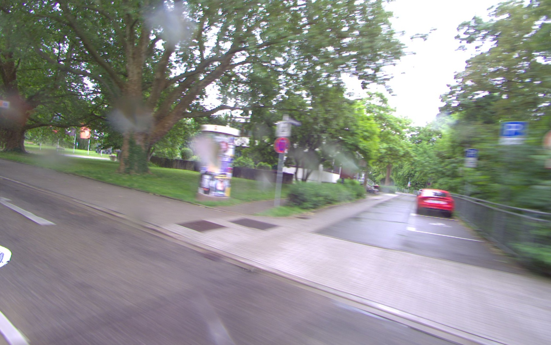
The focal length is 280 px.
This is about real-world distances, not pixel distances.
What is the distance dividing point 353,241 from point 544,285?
143 inches

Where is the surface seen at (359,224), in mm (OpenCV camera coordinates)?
(2978, 1527, 10173)

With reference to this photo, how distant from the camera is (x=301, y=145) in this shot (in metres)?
30.4

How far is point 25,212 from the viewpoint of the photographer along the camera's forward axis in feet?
21.6

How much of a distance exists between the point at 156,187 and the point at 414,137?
47618 mm

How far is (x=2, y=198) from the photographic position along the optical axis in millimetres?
7777

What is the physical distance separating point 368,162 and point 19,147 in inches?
1241

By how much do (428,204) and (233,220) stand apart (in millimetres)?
11609

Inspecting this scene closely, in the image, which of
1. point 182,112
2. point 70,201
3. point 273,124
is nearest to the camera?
point 70,201

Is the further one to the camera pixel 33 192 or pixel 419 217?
pixel 419 217

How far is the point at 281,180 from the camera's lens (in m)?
31.9

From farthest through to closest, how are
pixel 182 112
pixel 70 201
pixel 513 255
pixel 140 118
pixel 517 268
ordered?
1. pixel 182 112
2. pixel 140 118
3. pixel 70 201
4. pixel 513 255
5. pixel 517 268

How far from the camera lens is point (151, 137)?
16.3 meters

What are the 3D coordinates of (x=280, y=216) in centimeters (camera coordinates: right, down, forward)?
(14, 125, 1020)

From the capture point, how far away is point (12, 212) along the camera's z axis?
6.44m

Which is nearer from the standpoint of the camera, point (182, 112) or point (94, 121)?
point (182, 112)

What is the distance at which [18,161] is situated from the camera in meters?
19.4

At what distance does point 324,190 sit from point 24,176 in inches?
562

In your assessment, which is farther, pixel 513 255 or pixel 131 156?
pixel 131 156

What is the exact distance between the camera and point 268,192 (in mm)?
17478

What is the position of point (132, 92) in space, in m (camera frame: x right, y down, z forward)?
(-8.02, -4.66, 15.73)

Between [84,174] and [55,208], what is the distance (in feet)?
28.2

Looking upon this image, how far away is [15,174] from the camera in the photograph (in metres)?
13.4
